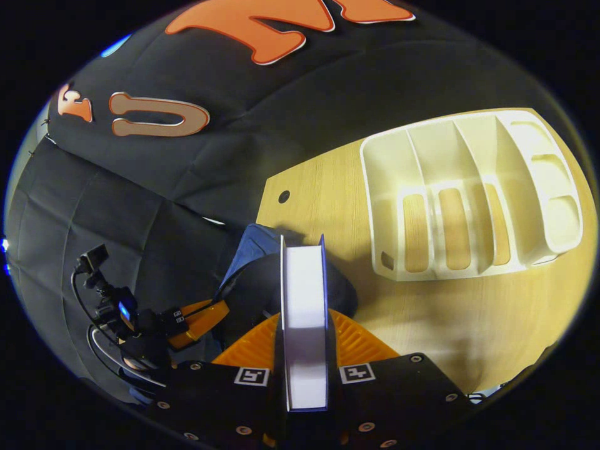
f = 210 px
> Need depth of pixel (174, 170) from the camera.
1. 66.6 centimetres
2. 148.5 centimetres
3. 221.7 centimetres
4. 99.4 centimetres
1. 66.6 centimetres
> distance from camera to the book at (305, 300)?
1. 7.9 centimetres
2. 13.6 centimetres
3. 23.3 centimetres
2. 13.6 centimetres
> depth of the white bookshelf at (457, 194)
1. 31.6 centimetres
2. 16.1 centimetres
1. 31.6 centimetres
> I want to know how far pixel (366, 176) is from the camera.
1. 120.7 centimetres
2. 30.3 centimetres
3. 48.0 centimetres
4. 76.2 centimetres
2. 30.3 centimetres
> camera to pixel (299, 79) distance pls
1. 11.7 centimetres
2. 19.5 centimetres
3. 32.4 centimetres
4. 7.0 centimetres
3. 32.4 centimetres
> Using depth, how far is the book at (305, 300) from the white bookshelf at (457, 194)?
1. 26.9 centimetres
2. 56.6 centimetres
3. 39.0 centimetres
3. 39.0 centimetres
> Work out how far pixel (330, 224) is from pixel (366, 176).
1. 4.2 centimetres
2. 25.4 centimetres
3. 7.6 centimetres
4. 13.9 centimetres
2. 25.4 centimetres
